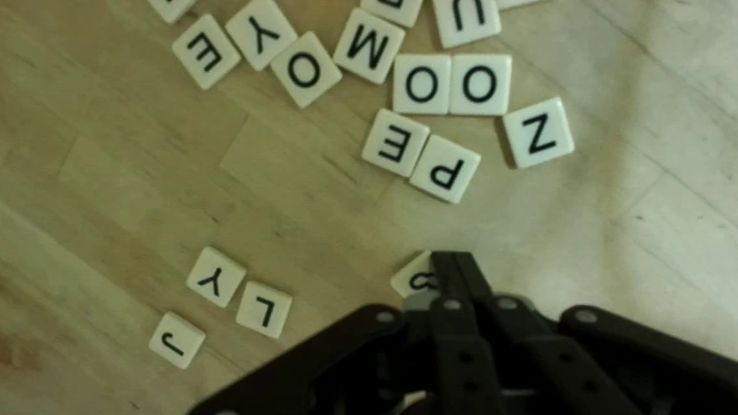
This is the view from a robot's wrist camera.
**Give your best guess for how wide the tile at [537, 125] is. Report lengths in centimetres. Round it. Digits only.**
2

